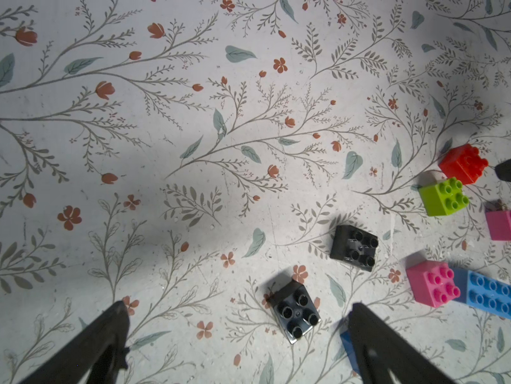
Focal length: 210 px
the black brick at pixel (297, 311) z-depth: 17.4 centimetres
grip width for the black brick at pixel (297, 311): 3.1 centimetres
